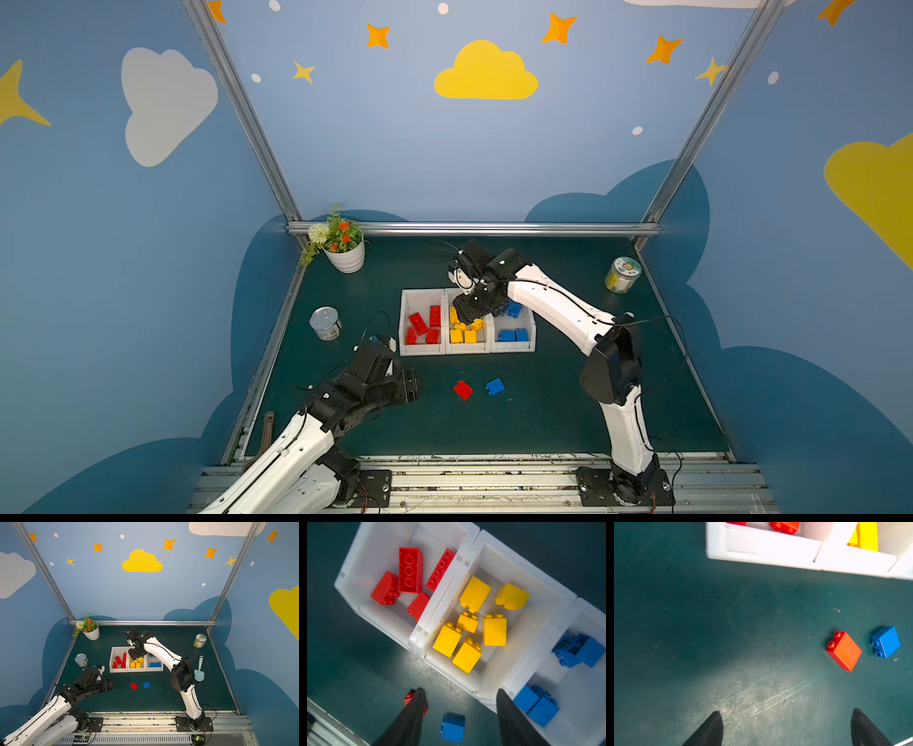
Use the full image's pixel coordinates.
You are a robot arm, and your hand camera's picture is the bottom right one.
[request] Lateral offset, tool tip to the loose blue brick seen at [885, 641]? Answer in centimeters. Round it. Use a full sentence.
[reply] Lining my fingers up with the loose blue brick seen at [885, 641] takes a sideways move of 15 centimeters right.
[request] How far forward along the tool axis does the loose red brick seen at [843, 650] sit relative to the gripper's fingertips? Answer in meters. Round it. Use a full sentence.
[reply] Ignoring sideways offset, the loose red brick seen at [843, 650] is ahead of the fingertips along the approach axis by 0.12 meters.
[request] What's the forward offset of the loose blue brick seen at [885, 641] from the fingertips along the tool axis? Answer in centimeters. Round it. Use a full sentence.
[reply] The forward distance from the fingertips along the tool axis to the loose blue brick seen at [885, 641] is 15 centimeters.
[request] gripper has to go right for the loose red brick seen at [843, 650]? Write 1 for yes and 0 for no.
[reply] 1
